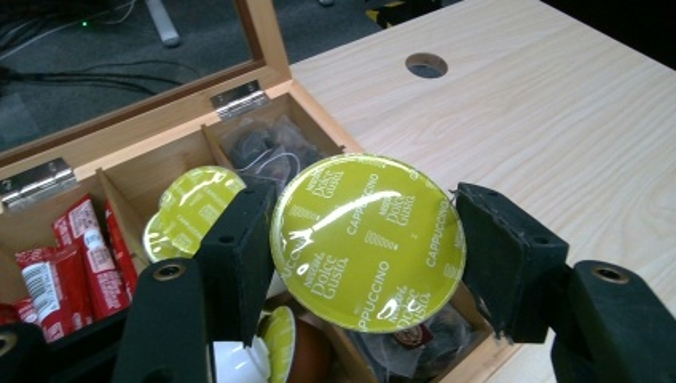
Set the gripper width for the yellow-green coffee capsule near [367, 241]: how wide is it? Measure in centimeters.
I'd say 4.6 cm.
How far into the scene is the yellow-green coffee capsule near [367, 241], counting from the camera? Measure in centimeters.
Its depth is about 8.0 cm.
